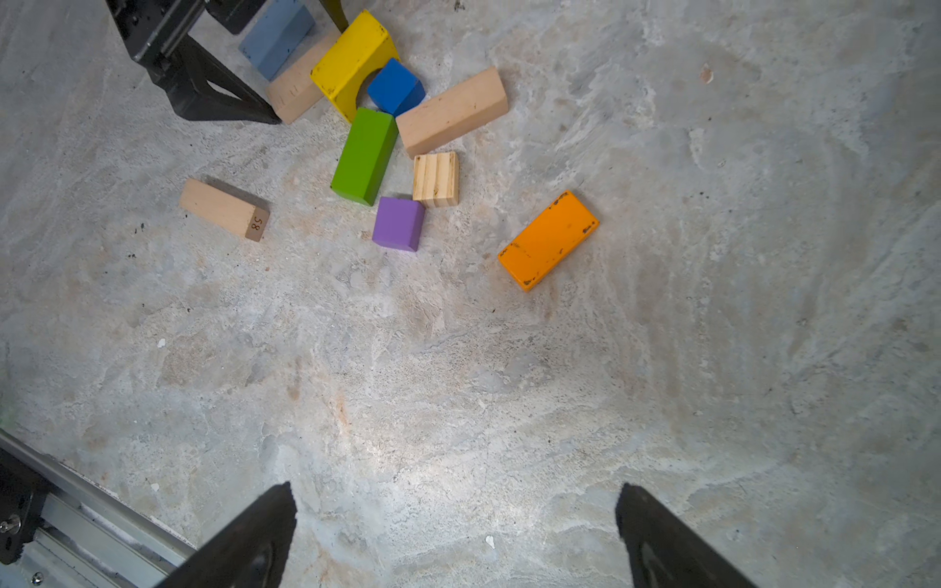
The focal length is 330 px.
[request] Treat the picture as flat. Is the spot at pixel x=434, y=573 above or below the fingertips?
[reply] below
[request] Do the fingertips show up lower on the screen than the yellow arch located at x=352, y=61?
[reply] yes
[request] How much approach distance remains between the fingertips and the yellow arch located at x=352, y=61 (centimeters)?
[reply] 21.9 centimeters
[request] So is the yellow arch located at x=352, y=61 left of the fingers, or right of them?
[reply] left
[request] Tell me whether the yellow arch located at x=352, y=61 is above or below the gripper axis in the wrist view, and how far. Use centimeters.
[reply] 13.4 centimeters up
